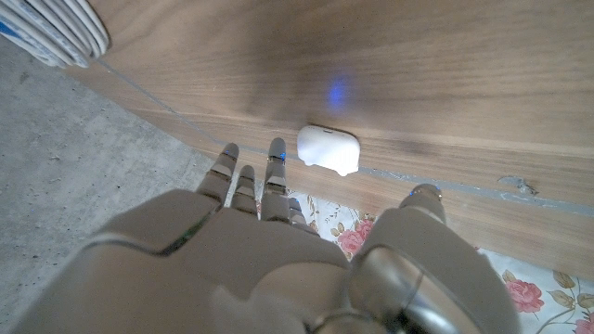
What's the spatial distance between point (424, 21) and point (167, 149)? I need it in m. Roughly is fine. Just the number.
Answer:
0.61
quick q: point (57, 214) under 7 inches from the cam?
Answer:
No
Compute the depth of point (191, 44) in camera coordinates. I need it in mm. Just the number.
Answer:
151
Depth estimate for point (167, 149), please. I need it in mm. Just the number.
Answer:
540
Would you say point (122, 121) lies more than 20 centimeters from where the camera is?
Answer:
Yes
